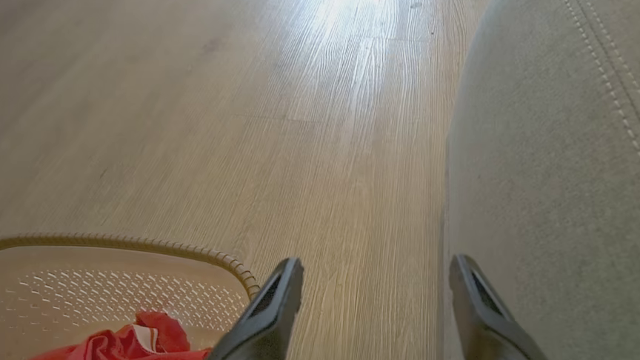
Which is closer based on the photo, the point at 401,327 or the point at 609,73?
the point at 609,73

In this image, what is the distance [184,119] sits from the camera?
68.3 centimetres

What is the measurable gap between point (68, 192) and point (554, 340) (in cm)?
65.8

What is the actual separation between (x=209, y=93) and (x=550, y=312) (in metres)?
0.693

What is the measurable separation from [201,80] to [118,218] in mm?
323

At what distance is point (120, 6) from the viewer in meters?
0.990

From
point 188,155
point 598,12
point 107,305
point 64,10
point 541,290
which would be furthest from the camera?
point 64,10

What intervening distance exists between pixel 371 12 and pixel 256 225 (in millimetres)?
634

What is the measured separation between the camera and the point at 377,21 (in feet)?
2.845

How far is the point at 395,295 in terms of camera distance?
0.432 meters

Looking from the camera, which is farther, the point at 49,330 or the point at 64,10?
the point at 64,10

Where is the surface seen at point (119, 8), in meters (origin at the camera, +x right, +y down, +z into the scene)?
(-0.480, -0.413, 0.980)

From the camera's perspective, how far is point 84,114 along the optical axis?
715 mm

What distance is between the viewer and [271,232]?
511mm

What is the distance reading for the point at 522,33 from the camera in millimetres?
240

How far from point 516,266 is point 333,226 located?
35.0 centimetres

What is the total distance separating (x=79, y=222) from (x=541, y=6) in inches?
23.76

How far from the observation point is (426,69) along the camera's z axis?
735 mm

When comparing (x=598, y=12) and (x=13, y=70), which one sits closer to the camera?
(x=598, y=12)

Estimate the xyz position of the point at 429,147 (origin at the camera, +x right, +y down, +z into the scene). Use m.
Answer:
(0.181, -0.054, 0.594)

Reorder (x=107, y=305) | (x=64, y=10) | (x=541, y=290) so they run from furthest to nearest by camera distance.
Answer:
(x=64, y=10) → (x=107, y=305) → (x=541, y=290)

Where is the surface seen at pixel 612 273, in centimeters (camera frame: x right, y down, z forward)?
(10.1, 3.2, 11.2)

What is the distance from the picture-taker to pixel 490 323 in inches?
2.92
